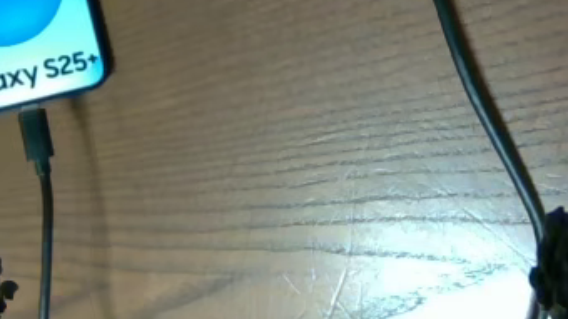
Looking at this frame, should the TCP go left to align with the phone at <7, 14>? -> Yes
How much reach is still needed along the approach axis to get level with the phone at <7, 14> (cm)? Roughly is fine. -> 17
